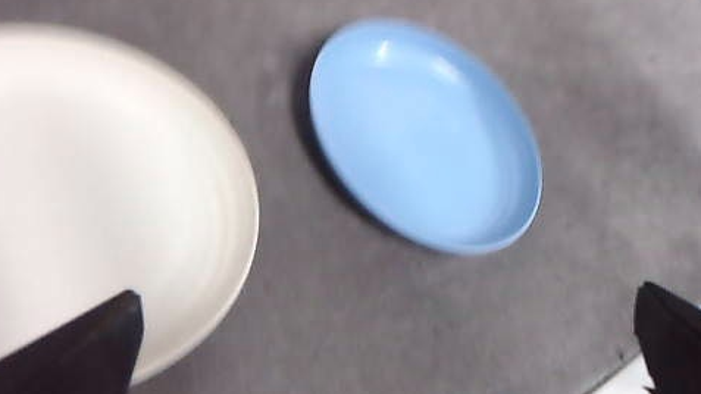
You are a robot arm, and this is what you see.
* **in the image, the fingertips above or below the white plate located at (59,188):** Below
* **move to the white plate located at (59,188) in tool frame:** Left: 0.18 metres, then down: 0.07 metres, then forward: 0.22 metres
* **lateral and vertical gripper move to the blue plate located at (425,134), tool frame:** Right: 0.02 metres, then down: 0.10 metres
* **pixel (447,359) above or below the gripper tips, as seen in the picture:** Below
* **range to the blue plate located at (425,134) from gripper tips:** 0.39 metres
